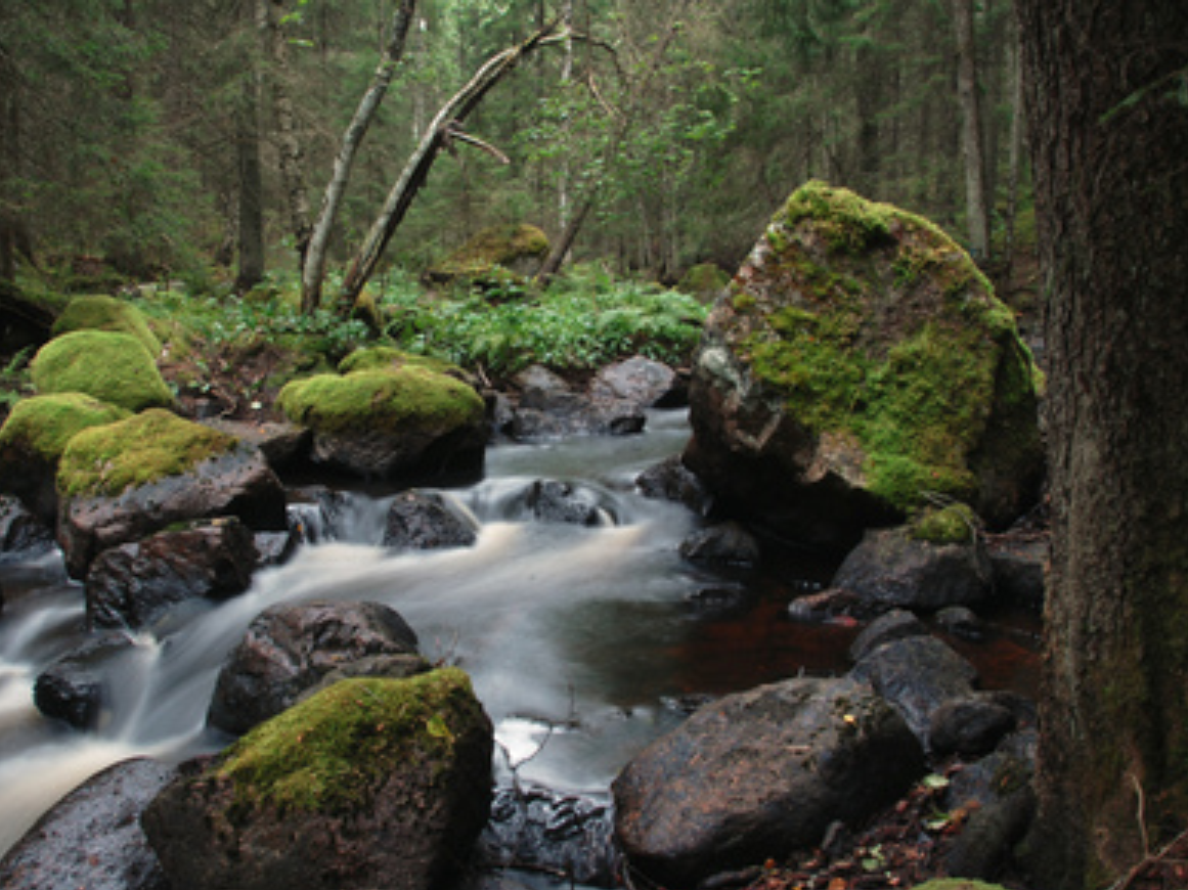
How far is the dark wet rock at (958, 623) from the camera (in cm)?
585.5
